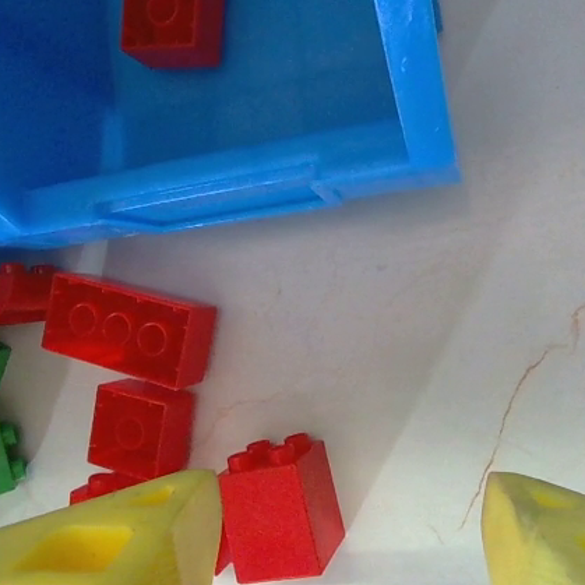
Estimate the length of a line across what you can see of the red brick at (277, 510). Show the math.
Real size ≈ 4.5 cm
Opposite edges: (271, 443), (284, 580)
Size in the image = √((284 − 271)² + (580 − 443)²) = 138 px
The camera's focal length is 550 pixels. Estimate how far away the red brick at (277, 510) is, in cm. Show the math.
Distance from the camera = focal length × real size / size in the image = 550 × 4.5 / 138 = 17.9 cm
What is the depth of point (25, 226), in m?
0.178
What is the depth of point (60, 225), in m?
0.176
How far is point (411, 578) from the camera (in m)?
0.204
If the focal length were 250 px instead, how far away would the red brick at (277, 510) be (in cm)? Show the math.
Distance from the camera = focal length × real size / size in the image = 250 × 4.5 / 138 = 8.2 cm
